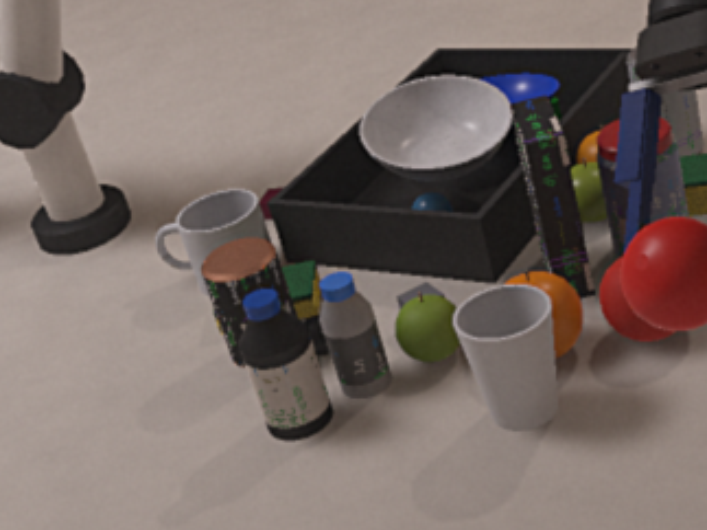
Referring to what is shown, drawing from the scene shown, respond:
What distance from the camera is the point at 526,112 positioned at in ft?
4.34

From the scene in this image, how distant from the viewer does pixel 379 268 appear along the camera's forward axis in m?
1.48

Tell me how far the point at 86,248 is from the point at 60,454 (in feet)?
1.33

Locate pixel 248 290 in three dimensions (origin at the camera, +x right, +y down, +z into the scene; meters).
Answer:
(-0.098, 0.023, 1.334)

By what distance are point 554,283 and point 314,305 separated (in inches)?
11.34

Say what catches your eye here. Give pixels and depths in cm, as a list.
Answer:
- bottle [353, 338]: 126.5 cm
- bowl [436, 128]: 157.8 cm
- box [552, 193]: 129.1 cm

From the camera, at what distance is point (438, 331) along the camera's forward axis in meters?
1.28

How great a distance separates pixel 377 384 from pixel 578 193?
0.30m

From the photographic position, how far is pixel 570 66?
167.5 cm

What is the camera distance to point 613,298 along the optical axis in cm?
123.1

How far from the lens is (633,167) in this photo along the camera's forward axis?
0.88 metres

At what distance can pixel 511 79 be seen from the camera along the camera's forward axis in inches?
66.34

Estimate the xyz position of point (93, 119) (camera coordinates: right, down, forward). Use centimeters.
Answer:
(-37.5, -21.0, 207.4)

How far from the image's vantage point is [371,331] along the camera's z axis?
127.2cm
